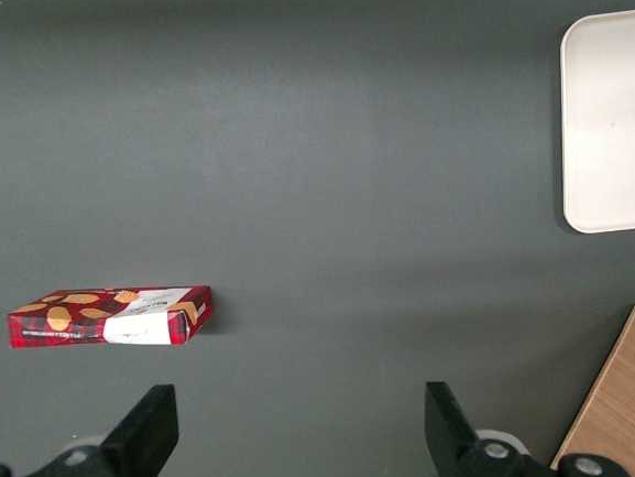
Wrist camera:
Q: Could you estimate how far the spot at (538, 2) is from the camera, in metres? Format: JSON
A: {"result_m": 0.516}
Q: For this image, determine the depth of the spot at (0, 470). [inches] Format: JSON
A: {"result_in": 3.7}
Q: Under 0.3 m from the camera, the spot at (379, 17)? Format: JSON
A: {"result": false}
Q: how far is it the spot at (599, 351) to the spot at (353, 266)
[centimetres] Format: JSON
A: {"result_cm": 35.7}
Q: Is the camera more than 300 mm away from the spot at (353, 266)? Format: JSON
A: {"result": true}
